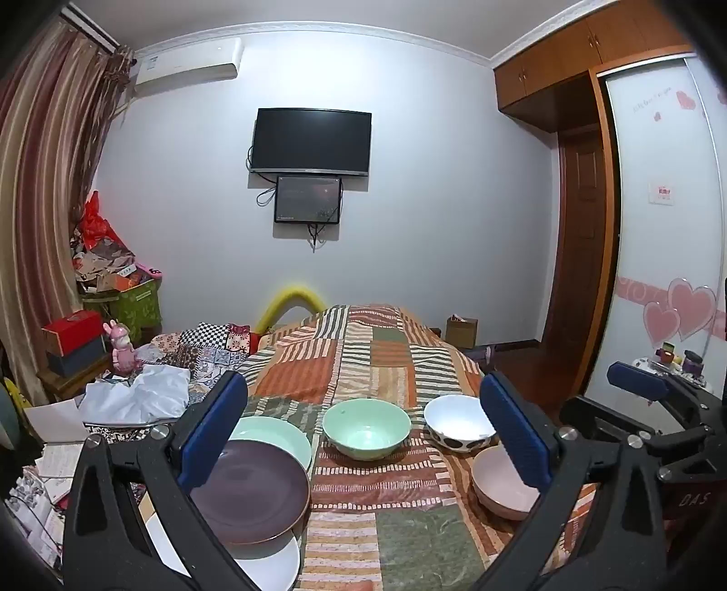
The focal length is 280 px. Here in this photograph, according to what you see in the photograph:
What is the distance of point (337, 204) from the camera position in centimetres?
160.5

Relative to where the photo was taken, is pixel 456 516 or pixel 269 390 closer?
pixel 456 516

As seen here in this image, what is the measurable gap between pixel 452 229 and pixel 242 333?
1488 mm

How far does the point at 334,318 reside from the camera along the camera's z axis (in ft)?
3.12

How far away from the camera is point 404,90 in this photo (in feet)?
5.13

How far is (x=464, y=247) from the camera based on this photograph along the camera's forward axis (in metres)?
1.90

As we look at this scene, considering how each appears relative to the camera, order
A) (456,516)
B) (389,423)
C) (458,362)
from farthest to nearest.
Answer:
(458,362), (389,423), (456,516)

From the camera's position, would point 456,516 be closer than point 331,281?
Yes

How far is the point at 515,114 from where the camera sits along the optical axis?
1.70 m

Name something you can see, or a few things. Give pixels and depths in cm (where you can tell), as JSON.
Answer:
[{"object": "dark purple round plate", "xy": [255, 490], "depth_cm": 29.3}, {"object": "white plate", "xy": [272, 565]}, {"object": "mint-green plate", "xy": [277, 438], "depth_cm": 42.3}]

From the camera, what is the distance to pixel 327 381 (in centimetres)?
63.5

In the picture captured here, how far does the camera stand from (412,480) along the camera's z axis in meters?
0.33

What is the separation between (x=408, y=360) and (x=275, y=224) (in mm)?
1264

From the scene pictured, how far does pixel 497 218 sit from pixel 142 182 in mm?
2607

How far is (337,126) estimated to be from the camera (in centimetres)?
149.7

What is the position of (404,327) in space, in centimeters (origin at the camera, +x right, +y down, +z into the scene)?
(13.8, 11.6, 96.3)

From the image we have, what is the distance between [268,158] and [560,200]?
2.32 m

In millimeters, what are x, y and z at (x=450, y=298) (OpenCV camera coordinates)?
(630, 31, 1972)
